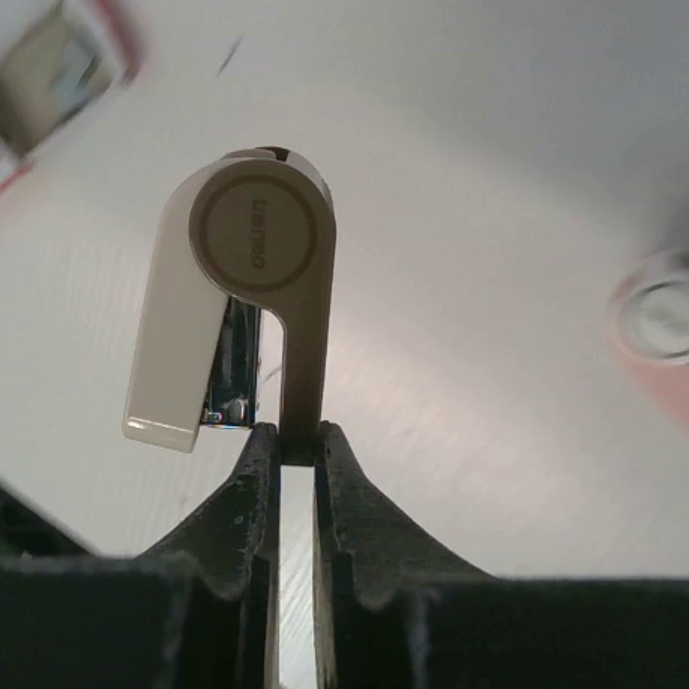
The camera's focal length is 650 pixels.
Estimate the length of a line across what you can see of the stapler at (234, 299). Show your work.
Real size ≈ 3.5 cm
Edges: (147, 289), (328, 311)
Apparent size = √((328 − 147)² + (311 − 289)²) = 182 px
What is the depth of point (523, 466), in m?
0.23
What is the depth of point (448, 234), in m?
0.21
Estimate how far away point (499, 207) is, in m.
0.20
